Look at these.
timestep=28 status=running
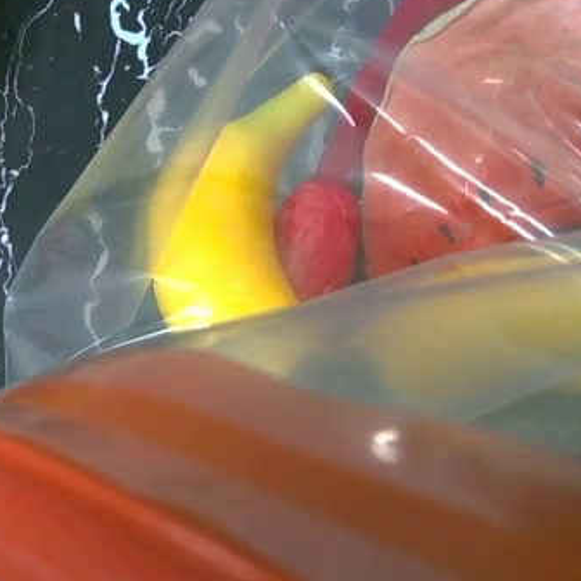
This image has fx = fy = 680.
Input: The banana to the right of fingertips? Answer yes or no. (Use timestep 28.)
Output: no
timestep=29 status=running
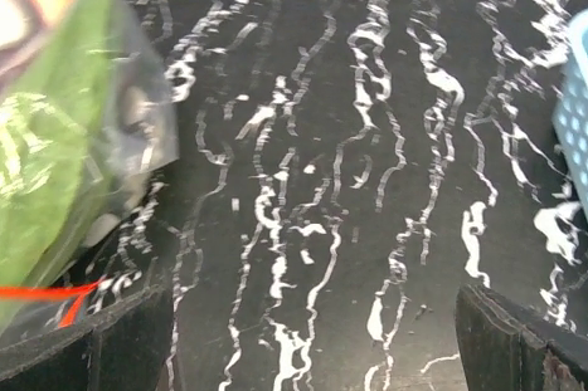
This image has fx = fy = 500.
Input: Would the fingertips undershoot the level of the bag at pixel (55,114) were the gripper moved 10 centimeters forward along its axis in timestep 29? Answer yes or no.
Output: yes
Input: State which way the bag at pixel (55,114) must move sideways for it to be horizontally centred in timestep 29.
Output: right
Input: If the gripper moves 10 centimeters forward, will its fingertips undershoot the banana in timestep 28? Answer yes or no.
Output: no
